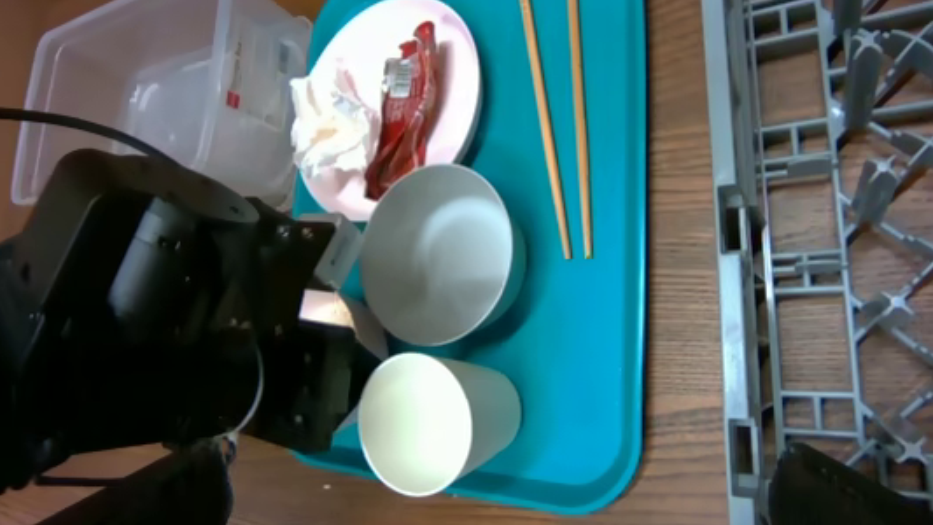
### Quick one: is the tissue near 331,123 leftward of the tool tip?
Yes.

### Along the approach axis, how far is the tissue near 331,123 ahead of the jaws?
Approx. 39.7 centimetres.

